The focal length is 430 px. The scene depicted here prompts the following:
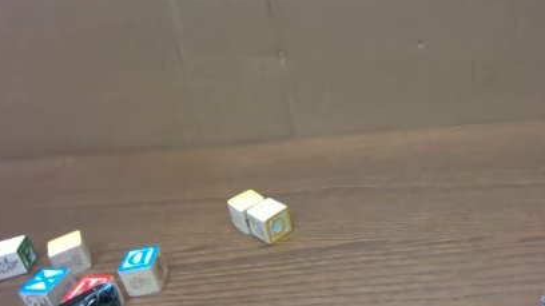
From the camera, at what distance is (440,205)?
43.0cm

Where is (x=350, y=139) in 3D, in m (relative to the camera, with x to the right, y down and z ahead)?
(0.114, -0.019, 0.621)

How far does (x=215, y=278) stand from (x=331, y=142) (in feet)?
0.94

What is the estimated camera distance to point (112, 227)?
53.3 cm

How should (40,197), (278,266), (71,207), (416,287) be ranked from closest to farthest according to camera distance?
(416,287)
(278,266)
(71,207)
(40,197)

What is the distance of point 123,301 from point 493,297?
314 millimetres

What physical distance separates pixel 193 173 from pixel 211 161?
0.04 metres

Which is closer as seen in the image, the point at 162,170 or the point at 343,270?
the point at 343,270

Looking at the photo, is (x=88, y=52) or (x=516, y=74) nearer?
(x=516, y=74)

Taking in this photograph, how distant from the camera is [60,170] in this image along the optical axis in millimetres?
741

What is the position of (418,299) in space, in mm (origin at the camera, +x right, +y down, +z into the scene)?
(114, 115, 327)

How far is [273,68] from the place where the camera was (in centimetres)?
62.7

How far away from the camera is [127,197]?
59.9cm

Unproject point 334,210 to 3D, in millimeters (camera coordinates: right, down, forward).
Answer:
(68, 62, 465)

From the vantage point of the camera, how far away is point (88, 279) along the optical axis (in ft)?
1.30

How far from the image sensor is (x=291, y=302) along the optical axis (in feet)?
1.17

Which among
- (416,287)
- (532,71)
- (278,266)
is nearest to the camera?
(416,287)

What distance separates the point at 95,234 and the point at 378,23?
1.427 ft

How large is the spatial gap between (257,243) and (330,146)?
220mm

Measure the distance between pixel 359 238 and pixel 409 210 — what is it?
0.07 m

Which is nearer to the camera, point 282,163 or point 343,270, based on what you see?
point 343,270

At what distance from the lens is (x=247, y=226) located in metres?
0.46

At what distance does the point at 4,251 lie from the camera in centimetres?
47.3
